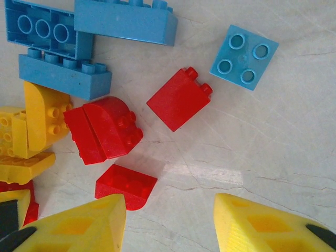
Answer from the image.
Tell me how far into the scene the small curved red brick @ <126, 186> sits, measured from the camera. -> 7.0 inches
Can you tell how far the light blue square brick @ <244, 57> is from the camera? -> 5.0 inches
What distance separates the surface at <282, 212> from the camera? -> 2.8 inches
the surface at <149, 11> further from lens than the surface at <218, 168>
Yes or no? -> no
